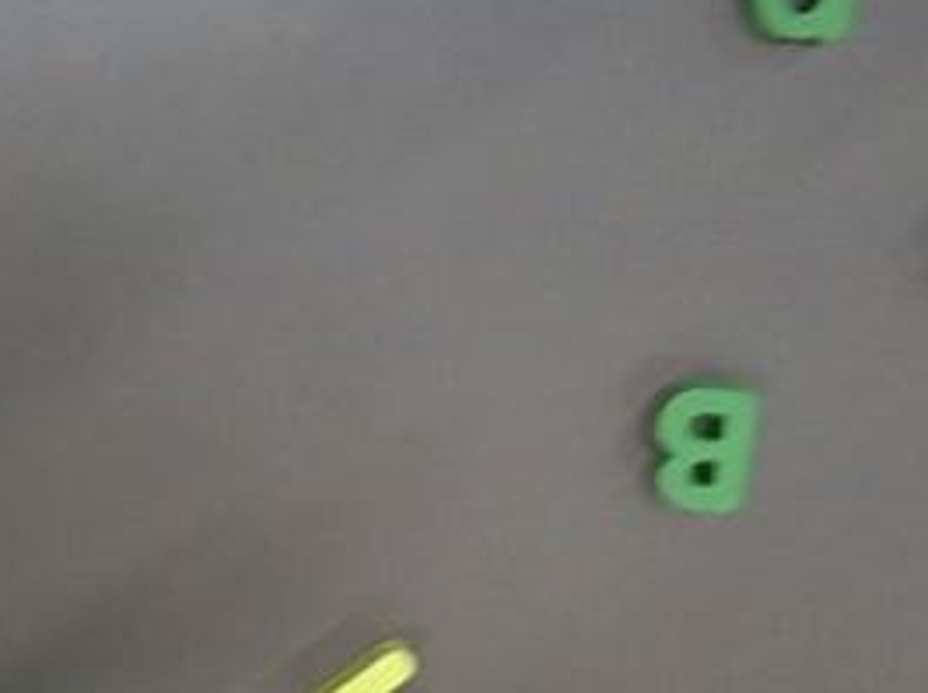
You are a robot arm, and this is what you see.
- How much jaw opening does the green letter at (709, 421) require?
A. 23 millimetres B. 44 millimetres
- A.
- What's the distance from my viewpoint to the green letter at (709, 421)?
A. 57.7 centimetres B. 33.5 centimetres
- B.
